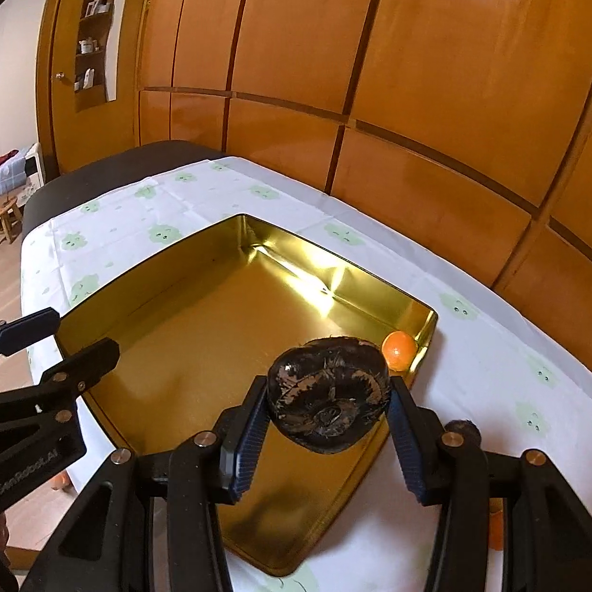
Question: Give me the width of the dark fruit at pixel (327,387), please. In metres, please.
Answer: 0.045m.

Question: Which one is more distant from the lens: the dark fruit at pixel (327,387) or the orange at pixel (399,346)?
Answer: The orange.

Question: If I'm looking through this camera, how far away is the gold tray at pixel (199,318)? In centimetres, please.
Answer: 29.1cm.

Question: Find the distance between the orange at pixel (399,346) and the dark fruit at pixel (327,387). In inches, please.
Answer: 7.8in.

